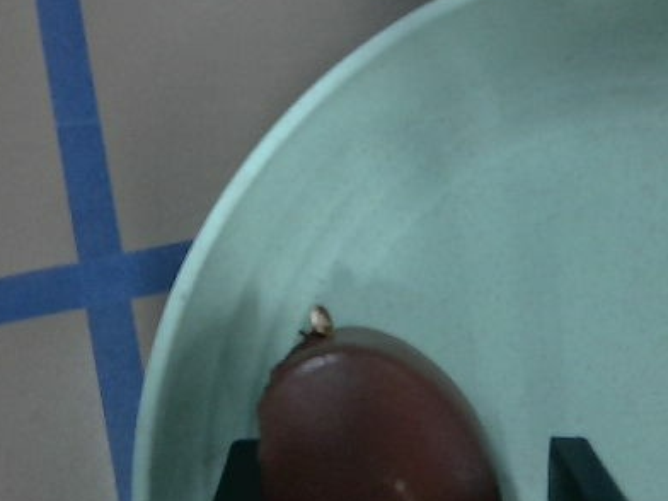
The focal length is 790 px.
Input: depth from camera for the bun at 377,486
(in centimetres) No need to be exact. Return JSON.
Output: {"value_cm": 13}
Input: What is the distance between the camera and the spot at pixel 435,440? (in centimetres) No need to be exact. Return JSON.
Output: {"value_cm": 13}
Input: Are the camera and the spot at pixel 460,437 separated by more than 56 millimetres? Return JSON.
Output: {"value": true}
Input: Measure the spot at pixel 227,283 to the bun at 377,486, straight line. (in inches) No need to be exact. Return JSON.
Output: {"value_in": 2}
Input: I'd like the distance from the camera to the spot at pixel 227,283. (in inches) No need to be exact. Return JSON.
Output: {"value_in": 6}
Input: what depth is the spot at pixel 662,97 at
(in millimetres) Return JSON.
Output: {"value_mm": 156}
